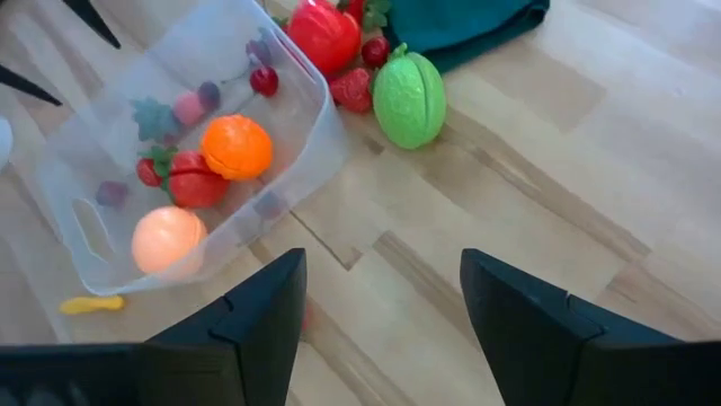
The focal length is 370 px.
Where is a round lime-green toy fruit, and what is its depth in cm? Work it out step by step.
Location: (409, 95)
Edges: (386, 133), (434, 67)
Size in pixels = √((434 - 386)² + (133 - 67)²) = 82 px
True size ≈ 5.5 cm
Distance from the camera = focal length × true size / size in pixels = 370 × 5.5 / 82 = 24.8 cm
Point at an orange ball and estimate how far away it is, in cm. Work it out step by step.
Location: (237, 142)
Edges: (201, 147), (272, 147)
Size in pixels = 272 - 201 = 71 px
True size ≈ 5.0 cm
Distance from the camera = focal length × true size / size in pixels = 370 × 5.0 / 71 = 26.1 cm
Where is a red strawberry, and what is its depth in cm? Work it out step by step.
Location: (352, 85)
Edges: (350, 70), (350, 109)
Size in pixels = 109 - 70 = 39 px
True size ≈ 2.9 cm
Distance from the camera = focal length × true size / size in pixels = 370 × 2.9 / 39 = 27.5 cm
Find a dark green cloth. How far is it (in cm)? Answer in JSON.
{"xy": [448, 29], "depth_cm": 28.4}
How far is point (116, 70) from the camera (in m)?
0.378
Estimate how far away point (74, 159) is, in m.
0.281
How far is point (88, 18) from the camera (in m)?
0.271
